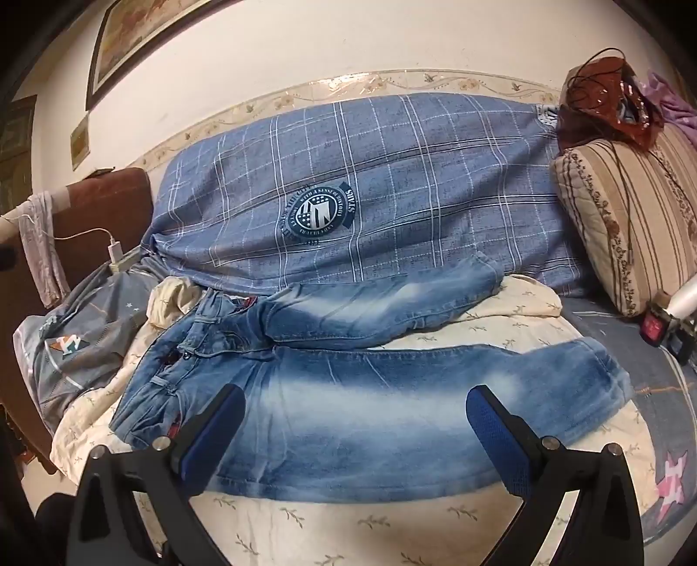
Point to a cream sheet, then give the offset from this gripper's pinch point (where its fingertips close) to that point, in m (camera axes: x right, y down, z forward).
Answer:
(330, 526), offset (-0.019, 0.142, 0.033)

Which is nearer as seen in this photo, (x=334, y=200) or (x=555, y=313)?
(x=555, y=313)

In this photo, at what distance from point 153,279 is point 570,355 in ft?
2.670

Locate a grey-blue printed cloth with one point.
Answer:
[73,343]

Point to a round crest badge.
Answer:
(320, 213)

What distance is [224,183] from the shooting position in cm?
55.4

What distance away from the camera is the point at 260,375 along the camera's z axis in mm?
327

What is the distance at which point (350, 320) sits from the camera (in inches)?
15.94

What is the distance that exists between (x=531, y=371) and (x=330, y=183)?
496 mm

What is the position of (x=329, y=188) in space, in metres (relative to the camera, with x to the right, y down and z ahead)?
(-0.050, -0.246, 0.518)

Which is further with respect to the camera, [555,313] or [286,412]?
[555,313]

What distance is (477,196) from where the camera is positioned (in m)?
0.443

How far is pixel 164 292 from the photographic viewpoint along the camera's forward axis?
46.7 centimetres

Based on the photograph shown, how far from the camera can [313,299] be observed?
0.459m

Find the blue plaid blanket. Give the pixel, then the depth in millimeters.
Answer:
[392,183], 492 millimeters

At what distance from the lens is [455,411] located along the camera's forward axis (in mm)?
237

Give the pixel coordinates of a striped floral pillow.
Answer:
[618,217]

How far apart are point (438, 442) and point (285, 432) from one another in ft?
0.497

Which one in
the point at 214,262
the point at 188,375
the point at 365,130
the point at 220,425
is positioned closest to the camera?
the point at 220,425

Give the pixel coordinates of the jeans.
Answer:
(348, 374)

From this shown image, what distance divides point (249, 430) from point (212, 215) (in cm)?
55.0

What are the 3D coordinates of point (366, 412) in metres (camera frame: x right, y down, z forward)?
(0.013, 0.110, 0.260)

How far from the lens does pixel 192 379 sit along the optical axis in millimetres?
311
